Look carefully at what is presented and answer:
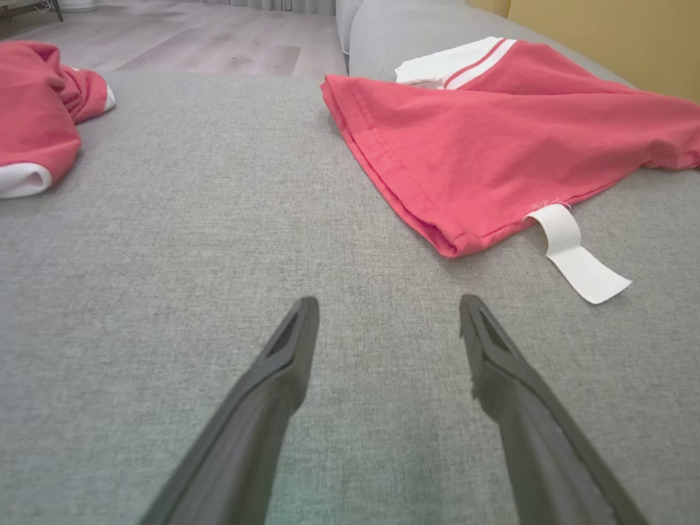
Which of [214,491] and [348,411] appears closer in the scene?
[214,491]

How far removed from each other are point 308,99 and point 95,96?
153 millimetres

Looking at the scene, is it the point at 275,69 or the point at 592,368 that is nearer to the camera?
the point at 592,368

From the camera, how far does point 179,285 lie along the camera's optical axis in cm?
15.5

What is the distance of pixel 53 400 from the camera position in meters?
0.123

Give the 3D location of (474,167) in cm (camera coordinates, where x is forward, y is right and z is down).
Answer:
(20.5, 7.3, -5.6)

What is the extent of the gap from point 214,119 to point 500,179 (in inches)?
7.93

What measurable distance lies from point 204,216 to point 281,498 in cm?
13.3

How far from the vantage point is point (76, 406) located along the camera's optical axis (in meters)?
0.122

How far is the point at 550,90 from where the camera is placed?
0.901ft

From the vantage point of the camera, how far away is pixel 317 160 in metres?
0.227

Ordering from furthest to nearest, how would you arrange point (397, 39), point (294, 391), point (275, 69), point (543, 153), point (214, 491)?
point (275, 69), point (397, 39), point (543, 153), point (294, 391), point (214, 491)

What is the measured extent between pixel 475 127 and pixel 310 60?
6.561 ft

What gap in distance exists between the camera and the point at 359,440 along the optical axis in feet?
0.380

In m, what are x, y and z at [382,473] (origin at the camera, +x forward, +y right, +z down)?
(0.110, 0.010, 0.068)

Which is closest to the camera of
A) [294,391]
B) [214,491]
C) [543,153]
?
[214,491]

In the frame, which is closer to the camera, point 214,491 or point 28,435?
point 214,491

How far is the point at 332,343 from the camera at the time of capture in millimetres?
138

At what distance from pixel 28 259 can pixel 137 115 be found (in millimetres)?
150

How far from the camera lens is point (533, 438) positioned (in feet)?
0.200

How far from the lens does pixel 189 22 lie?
2.457 m

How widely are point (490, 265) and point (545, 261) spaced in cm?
3.0

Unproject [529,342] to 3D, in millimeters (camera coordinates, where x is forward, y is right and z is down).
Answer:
(140, 75, 33)
